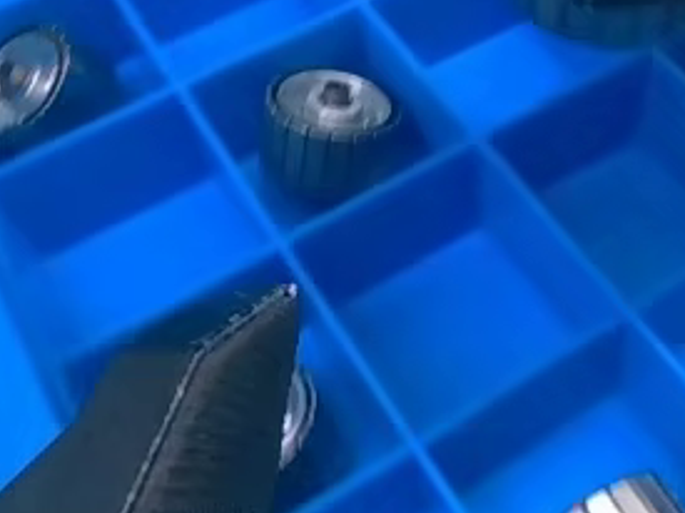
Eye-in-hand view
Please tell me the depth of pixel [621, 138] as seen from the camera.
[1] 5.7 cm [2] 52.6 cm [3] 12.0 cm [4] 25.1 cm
4

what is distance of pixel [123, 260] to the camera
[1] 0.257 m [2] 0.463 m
1

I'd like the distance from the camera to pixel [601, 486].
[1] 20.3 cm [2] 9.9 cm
1

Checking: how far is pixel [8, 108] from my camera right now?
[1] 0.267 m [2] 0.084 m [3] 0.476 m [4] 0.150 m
1

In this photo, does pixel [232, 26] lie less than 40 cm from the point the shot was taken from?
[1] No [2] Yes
2

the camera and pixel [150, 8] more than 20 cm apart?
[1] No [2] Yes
2

